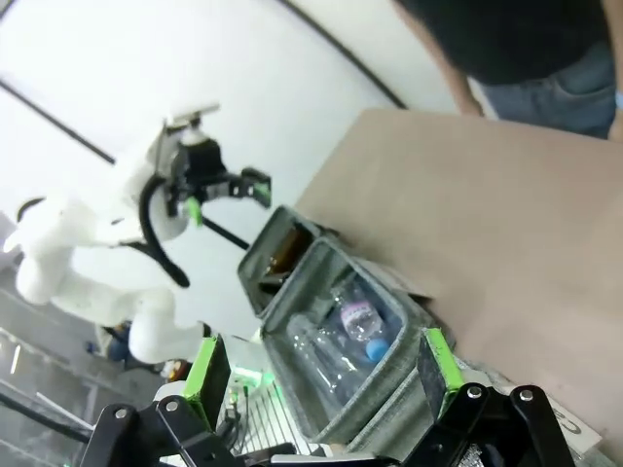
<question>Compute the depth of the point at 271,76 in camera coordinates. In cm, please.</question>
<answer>127.8 cm</answer>
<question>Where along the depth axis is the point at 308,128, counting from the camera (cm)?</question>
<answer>140.3 cm</answer>
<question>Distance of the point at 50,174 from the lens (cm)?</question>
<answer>117.2 cm</answer>
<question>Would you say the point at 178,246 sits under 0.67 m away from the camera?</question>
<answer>no</answer>
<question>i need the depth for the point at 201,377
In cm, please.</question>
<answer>11.3 cm</answer>
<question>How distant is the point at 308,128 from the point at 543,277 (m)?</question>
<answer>1.195 m</answer>
